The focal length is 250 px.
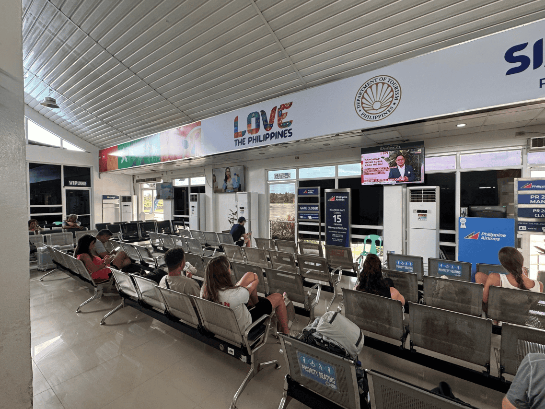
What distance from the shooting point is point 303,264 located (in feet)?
13.6

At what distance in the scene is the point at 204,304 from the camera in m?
2.32

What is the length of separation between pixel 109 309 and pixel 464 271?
5.10 metres

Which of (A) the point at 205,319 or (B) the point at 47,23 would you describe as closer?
(A) the point at 205,319

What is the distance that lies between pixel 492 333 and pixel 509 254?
814 millimetres

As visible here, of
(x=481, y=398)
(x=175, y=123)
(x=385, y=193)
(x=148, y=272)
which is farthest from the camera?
(x=175, y=123)

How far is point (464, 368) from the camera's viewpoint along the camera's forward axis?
1884 mm

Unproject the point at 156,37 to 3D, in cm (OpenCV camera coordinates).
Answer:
(-246, -359, 556)

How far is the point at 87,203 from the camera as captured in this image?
1229 cm

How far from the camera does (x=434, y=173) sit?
572 centimetres

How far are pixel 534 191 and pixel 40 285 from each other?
30.5ft

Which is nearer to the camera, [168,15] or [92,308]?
[92,308]

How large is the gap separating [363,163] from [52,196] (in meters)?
12.6

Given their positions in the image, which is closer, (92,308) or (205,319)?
(205,319)

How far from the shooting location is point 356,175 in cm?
691

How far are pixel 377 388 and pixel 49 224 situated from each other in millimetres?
13805

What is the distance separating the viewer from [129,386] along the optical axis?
2278mm

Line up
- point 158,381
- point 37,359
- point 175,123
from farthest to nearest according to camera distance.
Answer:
point 175,123, point 37,359, point 158,381

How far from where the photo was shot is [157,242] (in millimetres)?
9863

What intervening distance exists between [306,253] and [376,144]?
317cm

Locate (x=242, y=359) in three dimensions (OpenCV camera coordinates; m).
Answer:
(-0.25, 1.33, 2.20)

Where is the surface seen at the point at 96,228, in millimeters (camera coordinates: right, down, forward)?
(-6493, 887, 9718)

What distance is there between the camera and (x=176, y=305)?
8.93 ft
